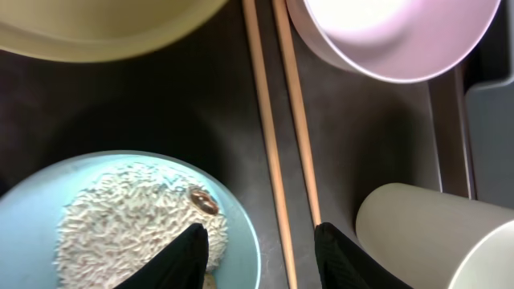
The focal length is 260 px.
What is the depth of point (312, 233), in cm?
18.7
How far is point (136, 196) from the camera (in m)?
0.153
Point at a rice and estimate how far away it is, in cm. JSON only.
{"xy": [127, 215], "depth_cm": 15.0}
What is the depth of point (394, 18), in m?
0.172
